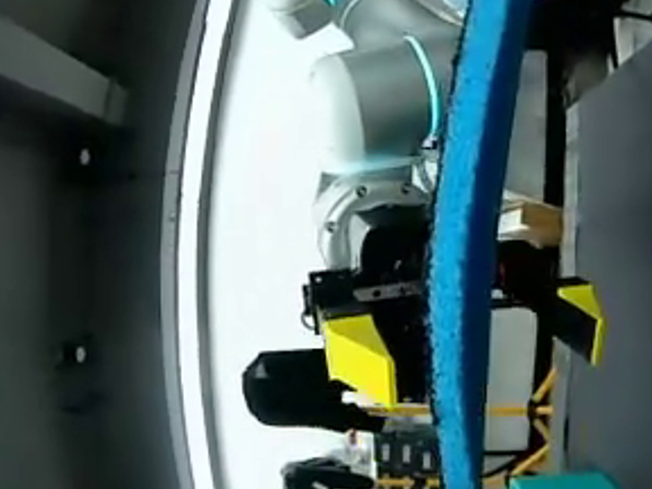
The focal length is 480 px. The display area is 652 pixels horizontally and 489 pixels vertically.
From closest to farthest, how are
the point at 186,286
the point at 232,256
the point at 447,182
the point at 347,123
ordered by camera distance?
the point at 447,182
the point at 347,123
the point at 186,286
the point at 232,256

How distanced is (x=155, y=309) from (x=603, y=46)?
3.226 meters

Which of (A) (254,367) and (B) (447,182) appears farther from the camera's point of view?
(A) (254,367)

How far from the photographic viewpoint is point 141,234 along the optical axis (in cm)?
311.0

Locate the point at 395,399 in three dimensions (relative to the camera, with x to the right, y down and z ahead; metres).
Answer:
(0.023, 0.054, 0.160)

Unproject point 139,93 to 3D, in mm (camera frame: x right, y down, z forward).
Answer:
(-1380, -1078, 3125)

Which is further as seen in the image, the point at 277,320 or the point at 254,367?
the point at 277,320

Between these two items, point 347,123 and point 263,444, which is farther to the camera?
point 263,444

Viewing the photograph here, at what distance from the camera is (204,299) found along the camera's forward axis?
3388mm

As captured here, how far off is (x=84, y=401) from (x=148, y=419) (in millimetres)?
505

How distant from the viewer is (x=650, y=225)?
1.762 feet

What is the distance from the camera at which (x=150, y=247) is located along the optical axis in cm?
310.5

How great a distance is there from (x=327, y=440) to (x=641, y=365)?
299.1 centimetres

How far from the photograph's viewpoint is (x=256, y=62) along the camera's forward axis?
3358mm

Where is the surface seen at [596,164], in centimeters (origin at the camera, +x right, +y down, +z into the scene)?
(46.4, -15.8, 74.3)

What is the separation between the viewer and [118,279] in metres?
3.112

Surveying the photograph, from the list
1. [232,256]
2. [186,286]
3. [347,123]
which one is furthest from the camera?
[232,256]

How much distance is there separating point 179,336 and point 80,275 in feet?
2.919

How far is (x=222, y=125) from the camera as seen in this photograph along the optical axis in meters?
3.395

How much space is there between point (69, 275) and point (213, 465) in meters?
1.773

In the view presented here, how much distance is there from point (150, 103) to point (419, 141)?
10.436ft

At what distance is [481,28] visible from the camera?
6.0 cm

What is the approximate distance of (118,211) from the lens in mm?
3122
